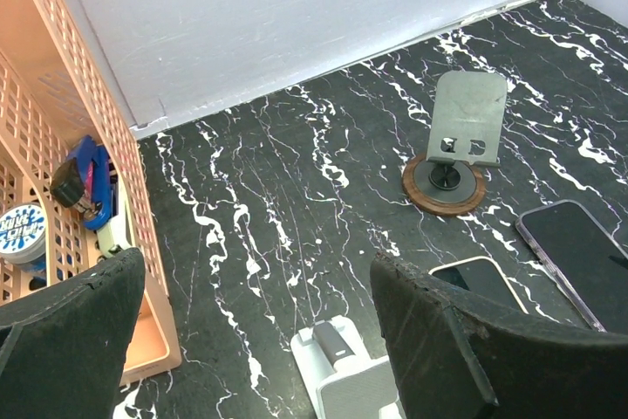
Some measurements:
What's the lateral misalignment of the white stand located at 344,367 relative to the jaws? right: 65 mm
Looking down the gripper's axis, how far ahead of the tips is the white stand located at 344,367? 11 mm
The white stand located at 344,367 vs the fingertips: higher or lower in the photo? lower
